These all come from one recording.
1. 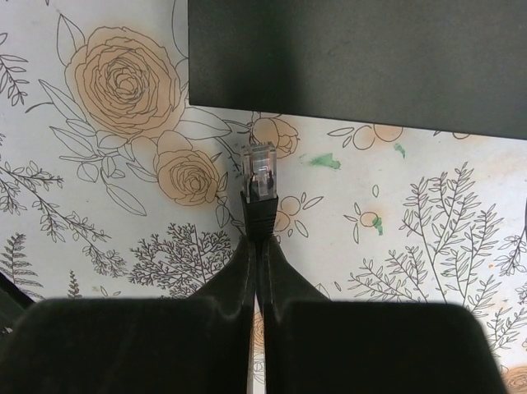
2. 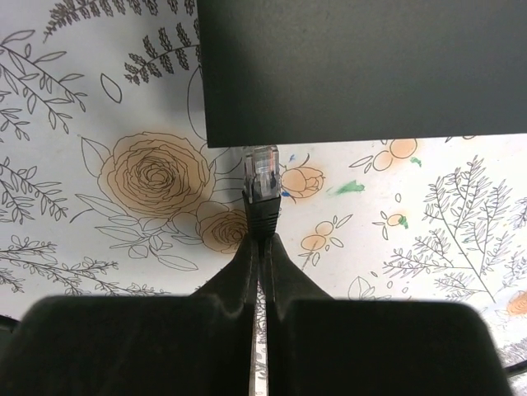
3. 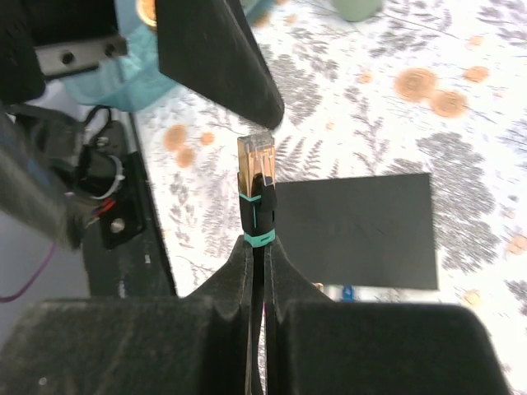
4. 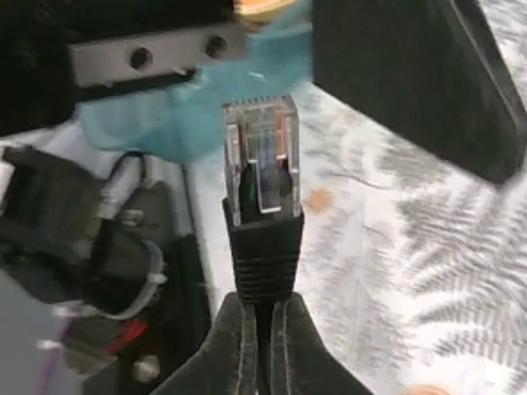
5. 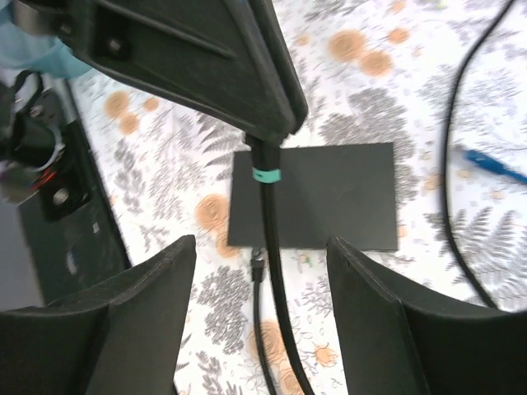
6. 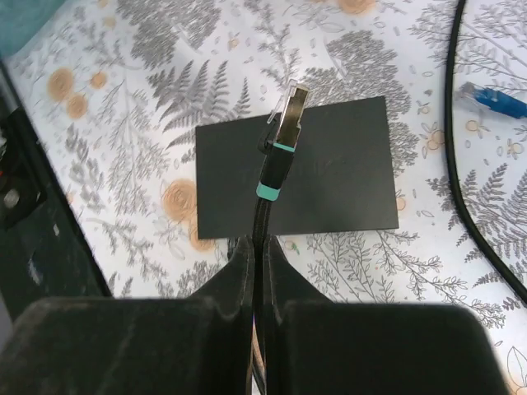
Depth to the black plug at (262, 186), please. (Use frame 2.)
Approximately 0.116 meters.
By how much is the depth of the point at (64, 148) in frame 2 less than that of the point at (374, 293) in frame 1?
0.061 meters.
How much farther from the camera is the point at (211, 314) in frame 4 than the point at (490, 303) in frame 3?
0.234 meters.
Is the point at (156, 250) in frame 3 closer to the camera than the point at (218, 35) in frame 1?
No.
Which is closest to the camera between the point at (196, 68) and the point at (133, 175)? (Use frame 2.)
The point at (196, 68).
